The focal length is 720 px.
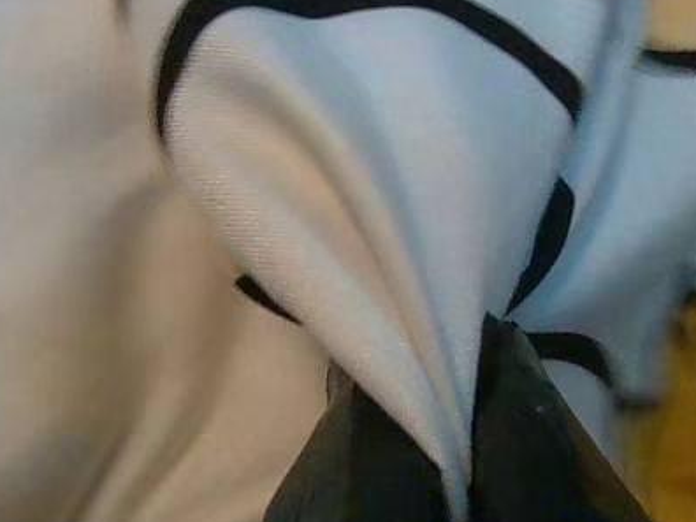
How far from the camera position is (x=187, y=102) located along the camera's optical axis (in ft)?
0.27

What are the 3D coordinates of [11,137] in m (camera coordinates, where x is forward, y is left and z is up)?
(0.135, 0.062, 0.023)

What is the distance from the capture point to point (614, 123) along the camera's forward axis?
0.12 meters

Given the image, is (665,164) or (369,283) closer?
(369,283)

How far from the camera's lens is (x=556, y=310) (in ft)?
0.37

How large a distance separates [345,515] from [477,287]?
1.08 inches

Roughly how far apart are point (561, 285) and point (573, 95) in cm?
3.0

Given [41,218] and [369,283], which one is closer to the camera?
[369,283]

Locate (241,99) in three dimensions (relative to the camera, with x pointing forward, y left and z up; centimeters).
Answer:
(8.1, 1.2, 1.8)

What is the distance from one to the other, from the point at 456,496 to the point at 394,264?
0.92 inches

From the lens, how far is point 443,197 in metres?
0.08

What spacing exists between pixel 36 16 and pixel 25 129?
0.077 ft

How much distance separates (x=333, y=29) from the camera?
89 millimetres

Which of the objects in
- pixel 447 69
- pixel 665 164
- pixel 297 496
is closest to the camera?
pixel 297 496

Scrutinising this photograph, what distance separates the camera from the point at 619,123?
0.12 meters

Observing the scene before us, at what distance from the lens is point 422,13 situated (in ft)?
0.30

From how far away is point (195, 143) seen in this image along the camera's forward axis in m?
0.08

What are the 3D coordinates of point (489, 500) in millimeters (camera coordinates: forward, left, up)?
(61, -12, -21)

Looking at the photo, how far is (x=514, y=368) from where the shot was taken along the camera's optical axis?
70 millimetres

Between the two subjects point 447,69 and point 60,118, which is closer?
point 447,69

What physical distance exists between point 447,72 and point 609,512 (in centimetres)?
5.3

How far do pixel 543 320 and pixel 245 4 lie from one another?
65 mm

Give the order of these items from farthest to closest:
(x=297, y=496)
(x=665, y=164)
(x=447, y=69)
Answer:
(x=665, y=164)
(x=447, y=69)
(x=297, y=496)
